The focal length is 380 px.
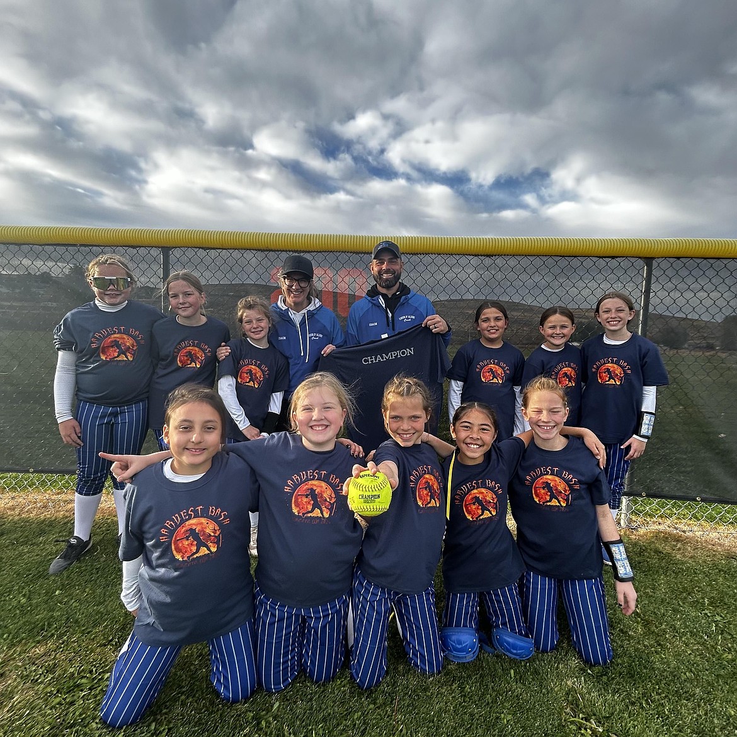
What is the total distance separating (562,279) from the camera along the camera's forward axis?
3.43 meters

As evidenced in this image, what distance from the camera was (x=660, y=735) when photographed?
1707 mm

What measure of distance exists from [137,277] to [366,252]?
6.73 ft

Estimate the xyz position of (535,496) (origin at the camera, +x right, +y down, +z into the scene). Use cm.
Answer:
(98, 75, 225)

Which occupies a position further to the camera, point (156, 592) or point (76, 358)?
point (76, 358)

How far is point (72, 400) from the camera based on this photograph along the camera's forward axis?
2.74m

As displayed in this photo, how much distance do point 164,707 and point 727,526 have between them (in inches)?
185

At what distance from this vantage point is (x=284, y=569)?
1893 millimetres

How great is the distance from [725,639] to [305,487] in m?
2.65

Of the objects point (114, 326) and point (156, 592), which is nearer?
point (156, 592)

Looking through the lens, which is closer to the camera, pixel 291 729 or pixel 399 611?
pixel 291 729

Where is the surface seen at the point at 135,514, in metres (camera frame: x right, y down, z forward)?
(-1.10, 0.69, 1.82)

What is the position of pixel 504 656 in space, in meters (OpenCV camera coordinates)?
(0.74, 1.57, 2.10)

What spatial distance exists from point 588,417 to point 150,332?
3.31 meters

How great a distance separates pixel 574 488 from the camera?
7.27 feet

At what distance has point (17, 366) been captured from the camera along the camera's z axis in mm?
3988

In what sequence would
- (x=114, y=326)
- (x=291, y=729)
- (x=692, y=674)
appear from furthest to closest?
1. (x=114, y=326)
2. (x=692, y=674)
3. (x=291, y=729)

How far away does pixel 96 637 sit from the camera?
2.19 m

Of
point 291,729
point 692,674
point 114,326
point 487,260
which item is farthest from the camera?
point 487,260

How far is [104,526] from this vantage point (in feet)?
11.0

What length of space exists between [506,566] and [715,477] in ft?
9.25

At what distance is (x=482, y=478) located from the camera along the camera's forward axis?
2.19 m

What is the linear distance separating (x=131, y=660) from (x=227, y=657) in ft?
1.36
